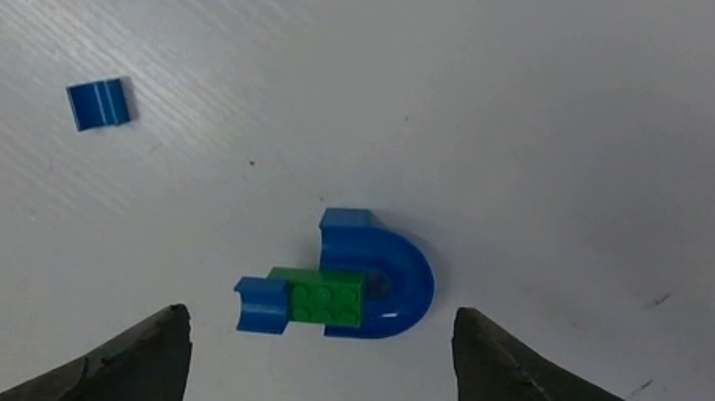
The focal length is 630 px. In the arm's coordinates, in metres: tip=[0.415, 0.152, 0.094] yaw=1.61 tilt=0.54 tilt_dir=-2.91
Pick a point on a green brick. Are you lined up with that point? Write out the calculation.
Green brick: pixel (325, 298)
Going straight down, the gripper lands at: (349, 232)
Gap right in the picture ~ -0.007 m
Gap up in the picture ~ -0.018 m
Picture right, in the arm's axes = (cos(yaw), sin(yaw)) = (cos(1.61), sin(1.61)) = (-0.039, 0.999)
Picture up, in the arm's axes = (-sin(yaw), cos(yaw)) = (-0.999, -0.039)
Move = gap right * picture right + gap up * picture up = -0.007 * (-0.039, 0.999) + (-0.018) * (-0.999, -0.039) = (0.018, -0.006) m
Target = tip + move = (0.415, 0.152) + (0.018, -0.006) = (0.433, 0.146) m
Distance to move = sqrt(0.018**2 + (-0.006)**2) = 0.019 m
Lined up (within 0.02 m)? 0.019 < 0.02, so yes
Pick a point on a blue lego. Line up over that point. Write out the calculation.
Blue lego: pixel (96, 102)
Going straight down, the gripper lands at: (349, 232)
Gap right in the picture ~ -0.090 m
Gap up in the picture ~ 0.041 m
Picture right, in the arm's axes = (cos(yaw), sin(yaw)) = (cos(1.61), sin(1.61)) = (-0.039, 0.999)
Picture up, in the arm's axes = (-sin(yaw), cos(yaw)) = (-0.999, -0.039)
Move = gap right * picture right + gap up * picture up = -0.090 * (-0.039, 0.999) + 0.041 * (-0.999, -0.039) = (-0.037, -0.092) m
Target = tip + move = (0.415, 0.152) + (-0.037, -0.092) = (0.378, 0.060) m
Distance to move = sqrt((-0.037)**2 + (-0.092)**2) = 0.099 m
Lined up before the move (within 0.02 m)? 0.099 >= 0.02, so no
